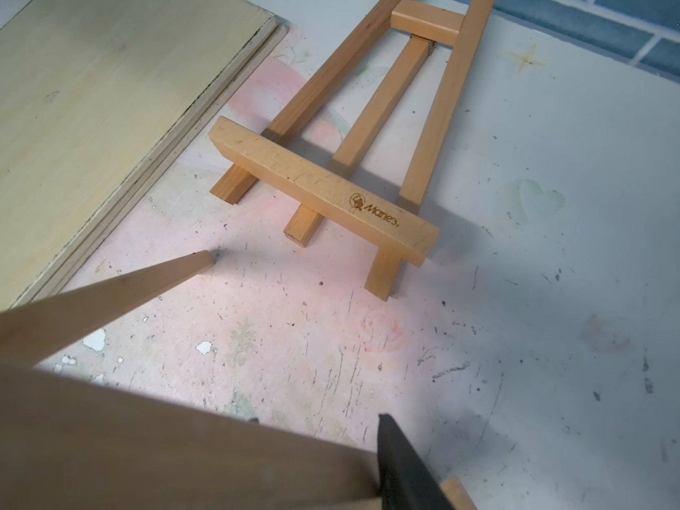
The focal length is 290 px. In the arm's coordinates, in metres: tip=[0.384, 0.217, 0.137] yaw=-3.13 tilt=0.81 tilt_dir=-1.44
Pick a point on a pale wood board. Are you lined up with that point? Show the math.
Pale wood board: pixel (54, 115)
Going straight down, the gripper lands at: (334, 397)
Offset right in the image ~ -0.303 m
Offset up in the image ~ 0.260 m
Image right, in the arm's axes = (cos(yaw), sin(yaw)) = (cos(-3.13), sin(-3.13)) = (-1.000, -0.012)
Image up, in the arm's axes = (-sin(yaw), cos(yaw)) = (0.012, -1.000)
Move = offset right * image right + offset up * image up = -0.303 * (-1.000, -0.012) + 0.260 * (0.012, -1.000) = (0.306, -0.256) m
Target = tip + move = (0.384, 0.217) + (0.306, -0.256) = (0.690, -0.039) m
Length of the move = sqrt(0.306**2 + (-0.256)**2) = 0.399 m
Lined up (within 0.02 m)? 0.399 >= 0.02, so no
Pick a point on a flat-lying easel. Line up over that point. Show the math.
Flat-lying easel: pixel (389, 224)
Going straight down, the gripper lands at: (334, 397)
Offset right in the image ~ 0.040 m
Offset up in the image ~ 0.103 m
Image right, in the arm's axes = (cos(yaw), sin(yaw)) = (cos(-3.13), sin(-3.13)) = (-1.000, -0.012)
Image up, in the arm's axes = (-sin(yaw), cos(yaw)) = (0.012, -1.000)
Move = offset right * image right + offset up * image up = 0.040 * (-1.000, -0.012) + 0.103 * (0.012, -1.000) = (-0.039, -0.103) m
Target = tip + move = (0.384, 0.217) + (-0.039, -0.103) = (0.345, 0.114) m
Length of the move = sqrt((-0.039)**2 + (-0.103)**2) = 0.110 m
Already lined up (within 0.02 m)? 0.110 >= 0.02, so no
